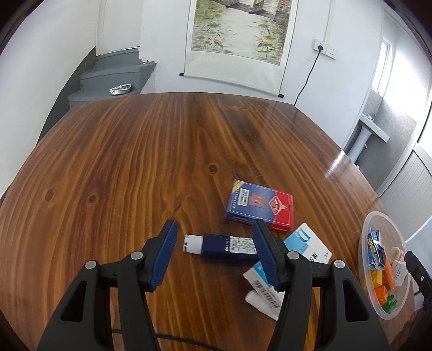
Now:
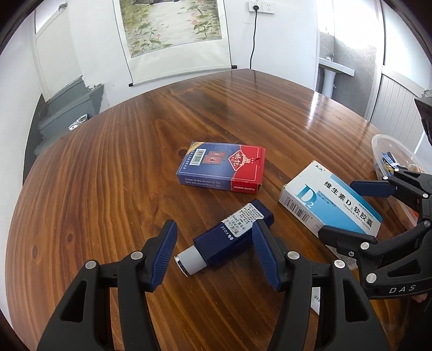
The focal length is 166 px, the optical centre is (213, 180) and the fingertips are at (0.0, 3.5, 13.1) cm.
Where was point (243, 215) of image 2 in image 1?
[245, 242]
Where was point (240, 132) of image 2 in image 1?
[263, 168]
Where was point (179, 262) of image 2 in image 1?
[185, 243]
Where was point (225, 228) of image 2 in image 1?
[228, 241]
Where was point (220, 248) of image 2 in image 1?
[216, 250]
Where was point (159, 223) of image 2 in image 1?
[177, 217]
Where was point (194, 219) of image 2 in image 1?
[205, 225]
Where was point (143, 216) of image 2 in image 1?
[166, 207]
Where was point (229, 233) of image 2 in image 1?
[228, 246]
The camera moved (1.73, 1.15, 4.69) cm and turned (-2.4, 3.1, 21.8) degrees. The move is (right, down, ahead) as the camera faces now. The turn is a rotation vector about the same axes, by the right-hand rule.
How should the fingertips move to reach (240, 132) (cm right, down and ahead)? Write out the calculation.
Same point in image 1: (263, 168)
Lens distortion: too large to triangulate
Estimated depth ≈ 24.8 cm
Right of the camera ≈ 4.2 cm
Down from the camera ≈ -7.4 cm
Offset = (right, down, depth) - fingertips = (4.2, -7.4, 24.8) - (0.0, 3.5, 13.1) = (4.2, -10.9, 11.7) cm
Would closing now pinch that exact spot? no
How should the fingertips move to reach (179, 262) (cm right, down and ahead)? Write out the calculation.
Same point in image 1: (185, 243)
Lens distortion: too large to triangulate
Estimated depth ≈ 11.4 cm
Right of the camera ≈ -2.6 cm
Down from the camera ≈ 6.3 cm
Offset = (right, down, depth) - fingertips = (-2.6, 6.3, 11.4) - (0.0, 3.5, 13.1) = (-2.6, 2.8, -1.7) cm
Would closing now pinch that exact spot? no
